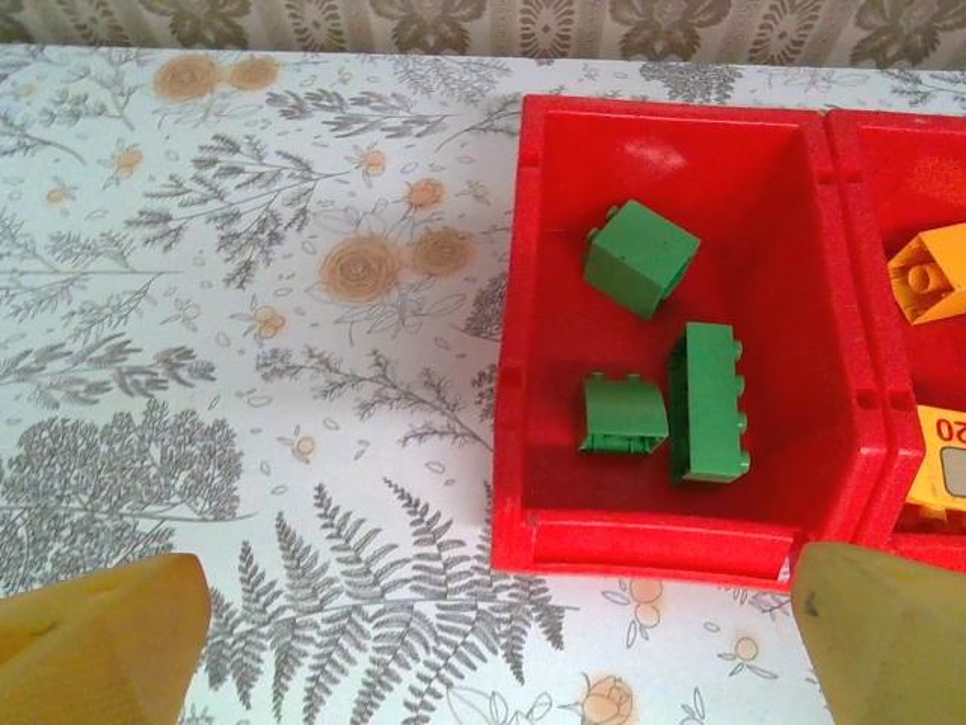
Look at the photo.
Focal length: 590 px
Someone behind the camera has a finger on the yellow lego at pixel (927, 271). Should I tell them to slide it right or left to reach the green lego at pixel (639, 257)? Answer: left
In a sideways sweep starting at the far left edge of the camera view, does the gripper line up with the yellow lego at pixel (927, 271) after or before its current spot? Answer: after
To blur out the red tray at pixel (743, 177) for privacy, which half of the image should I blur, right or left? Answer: right
